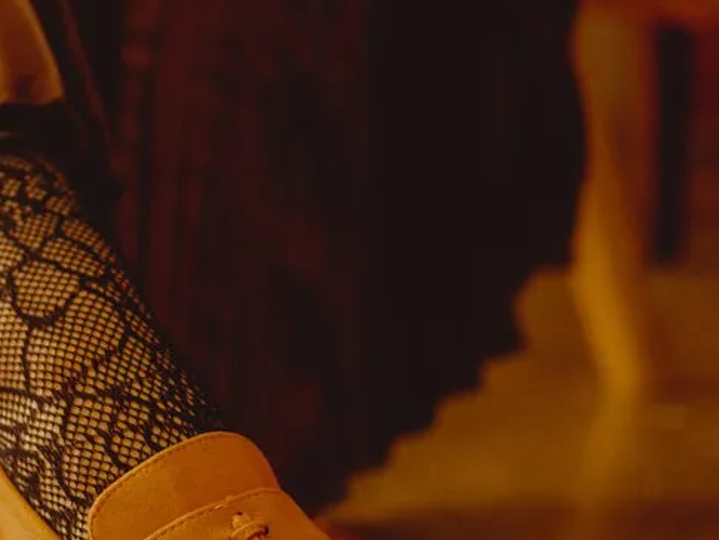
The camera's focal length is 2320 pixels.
| true distance the wooden chair leg at x=610, y=248 to the black lace sock at x=46, y=331 | 64.0 cm |
| the wooden chair leg at x=610, y=248 width estimate | 3.9 cm |
| closer to camera (the black lace sock at x=46, y=331 vs the wooden chair leg at x=610, y=248) | The black lace sock |
